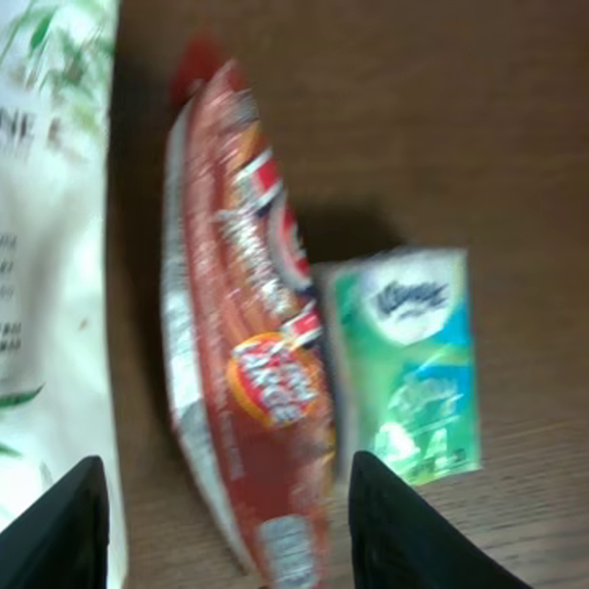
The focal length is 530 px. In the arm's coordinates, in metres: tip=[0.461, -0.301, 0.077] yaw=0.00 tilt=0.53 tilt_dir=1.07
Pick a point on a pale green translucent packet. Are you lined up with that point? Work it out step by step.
Pale green translucent packet: at (396, 305)
Going straight down, the gripper lands at: (165, 405)
Gap right in the picture ≈ 0.067 m
Gap up in the picture ≈ 0.032 m
Picture right, in the arm's axes = (cos(yaw), sin(yaw)) = (cos(0.00), sin(0.00)) = (1.000, 0.000)
Picture up, in the arm's axes = (-sin(yaw), cos(yaw)) = (0.000, 1.000)
Move = gap right × picture right + gap up × picture up = 0.067 × (1.000, 0.000) + 0.032 × (0.000, 1.000) = (0.067, 0.032) m
Goal = tip + move = (0.461, -0.301) + (0.067, 0.032) = (0.528, -0.269) m
Length of the move = √(0.067² + 0.032²) = 0.074 m
Lined up (within 0.02 m)? 0.074 ≥ 0.02, so no
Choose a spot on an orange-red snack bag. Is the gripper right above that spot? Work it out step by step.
Orange-red snack bag: at (251, 403)
Going straight down, the gripper lands at: (165, 405)
Gap right in the picture ≈ 0.024 m
Gap up in the picture ≈ 0.002 m
Picture right, in the arm's axes = (cos(yaw), sin(yaw)) = (cos(0.00), sin(0.00)) = (1.000, 0.000)
Picture up, in the arm's axes = (-sin(yaw), cos(yaw)) = (0.000, 1.000)
Move = gap right × picture right + gap up × picture up = 0.024 × (1.000, 0.000) + 0.002 × (0.000, 1.000) = (0.024, 0.002) m
Goal = tip + move = (0.461, -0.301) + (0.024, 0.002) = (0.485, -0.299) m
Length of the move = √(0.024² + 0.002²) = 0.024 m
Lined up (within 0.02 m)? 0.024 ≥ 0.02, so no
